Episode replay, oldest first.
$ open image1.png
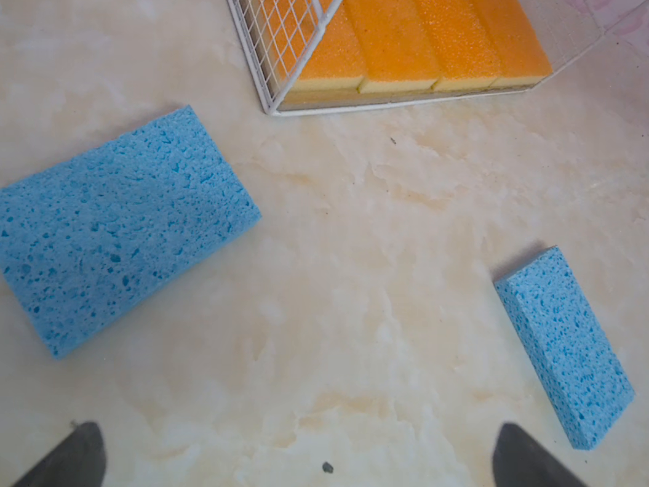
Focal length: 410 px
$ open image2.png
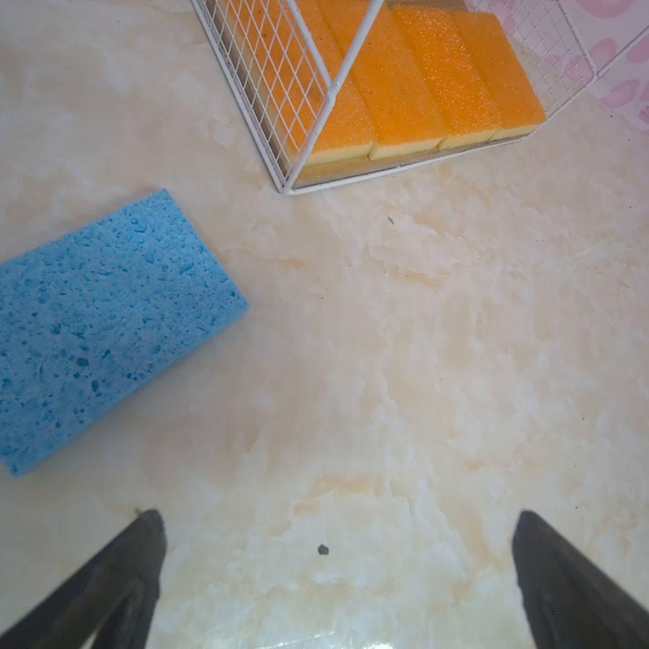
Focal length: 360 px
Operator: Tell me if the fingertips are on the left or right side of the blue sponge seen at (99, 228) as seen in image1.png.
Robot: Right
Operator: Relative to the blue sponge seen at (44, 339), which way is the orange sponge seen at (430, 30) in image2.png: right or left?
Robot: Right
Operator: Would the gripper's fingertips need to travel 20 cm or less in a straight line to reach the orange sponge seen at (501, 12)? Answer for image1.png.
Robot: No
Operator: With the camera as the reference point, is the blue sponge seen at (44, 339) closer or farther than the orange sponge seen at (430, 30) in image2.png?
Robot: Closer
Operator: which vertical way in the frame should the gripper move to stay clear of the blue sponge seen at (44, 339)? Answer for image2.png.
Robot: Down
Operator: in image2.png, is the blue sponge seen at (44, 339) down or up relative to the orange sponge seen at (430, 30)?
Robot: Down
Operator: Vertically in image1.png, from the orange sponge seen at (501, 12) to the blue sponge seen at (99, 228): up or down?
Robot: Down
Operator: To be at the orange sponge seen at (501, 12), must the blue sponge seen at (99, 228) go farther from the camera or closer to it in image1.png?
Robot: Farther
